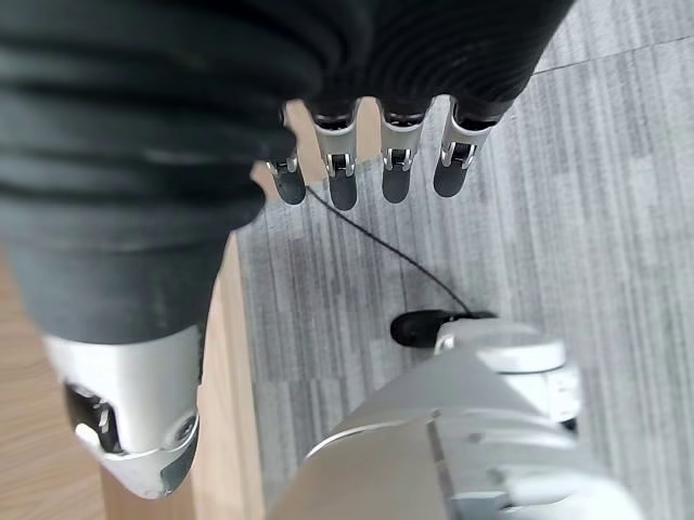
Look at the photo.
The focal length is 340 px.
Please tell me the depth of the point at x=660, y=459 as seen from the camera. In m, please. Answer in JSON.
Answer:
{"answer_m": 0.497}
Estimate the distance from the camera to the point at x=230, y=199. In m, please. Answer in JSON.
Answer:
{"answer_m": 0.062}
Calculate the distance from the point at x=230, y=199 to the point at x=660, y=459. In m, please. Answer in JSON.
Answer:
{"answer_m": 0.724}
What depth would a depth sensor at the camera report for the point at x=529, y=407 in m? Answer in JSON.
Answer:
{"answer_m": 0.150}
